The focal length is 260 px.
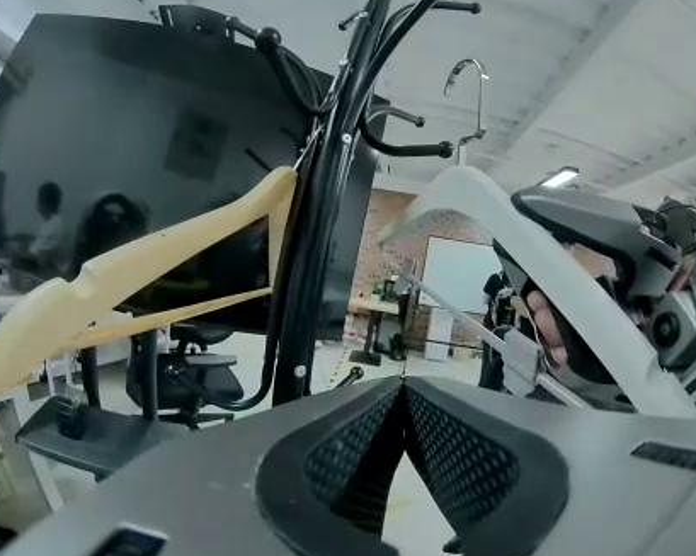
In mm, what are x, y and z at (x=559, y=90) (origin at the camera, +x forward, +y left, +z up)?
(1205, -1544, 1411)

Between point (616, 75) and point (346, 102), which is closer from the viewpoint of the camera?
point (346, 102)

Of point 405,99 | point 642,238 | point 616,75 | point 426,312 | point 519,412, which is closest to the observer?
point 519,412

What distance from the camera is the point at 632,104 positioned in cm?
103.5

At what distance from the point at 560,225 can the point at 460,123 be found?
286.8cm

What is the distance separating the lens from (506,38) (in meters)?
1.081

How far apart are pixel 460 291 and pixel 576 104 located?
236.1cm

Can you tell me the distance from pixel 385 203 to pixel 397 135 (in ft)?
3.915

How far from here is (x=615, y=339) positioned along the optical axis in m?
0.080

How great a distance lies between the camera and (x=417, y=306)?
11.687 ft

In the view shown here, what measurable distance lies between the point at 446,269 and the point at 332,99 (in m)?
2.961

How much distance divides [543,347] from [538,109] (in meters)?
2.526

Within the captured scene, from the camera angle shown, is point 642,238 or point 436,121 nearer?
point 642,238

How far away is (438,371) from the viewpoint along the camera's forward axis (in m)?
3.022

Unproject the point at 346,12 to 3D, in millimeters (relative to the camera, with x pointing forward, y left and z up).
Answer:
(1273, 121, 1838)

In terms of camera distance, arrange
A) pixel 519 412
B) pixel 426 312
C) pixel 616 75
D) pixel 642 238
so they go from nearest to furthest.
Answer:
pixel 519 412, pixel 642 238, pixel 616 75, pixel 426 312

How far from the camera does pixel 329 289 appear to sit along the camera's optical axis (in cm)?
66.3

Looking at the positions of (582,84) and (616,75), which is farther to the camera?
(582,84)

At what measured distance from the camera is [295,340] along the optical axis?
263mm

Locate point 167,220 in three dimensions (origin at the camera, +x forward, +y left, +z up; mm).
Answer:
(544, 417, 118)

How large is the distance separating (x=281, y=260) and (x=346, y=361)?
2974mm

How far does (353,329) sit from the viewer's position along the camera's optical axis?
11.665ft

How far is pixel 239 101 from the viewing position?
53.8 cm
